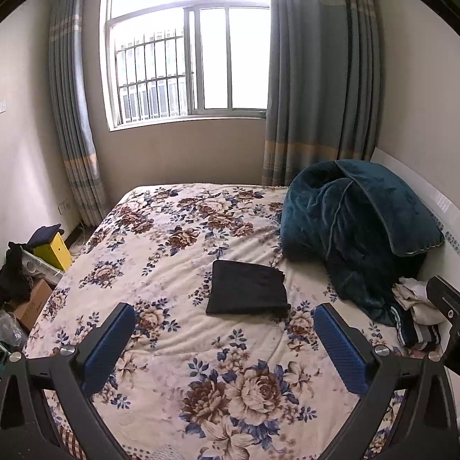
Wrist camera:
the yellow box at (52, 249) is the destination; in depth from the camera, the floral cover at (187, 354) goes farther
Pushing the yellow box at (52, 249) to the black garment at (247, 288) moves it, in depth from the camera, closer
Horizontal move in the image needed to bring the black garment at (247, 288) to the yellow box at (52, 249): left.
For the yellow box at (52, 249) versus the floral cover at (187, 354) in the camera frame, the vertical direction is up.
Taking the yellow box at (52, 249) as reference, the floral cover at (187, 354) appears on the right side in the photo.
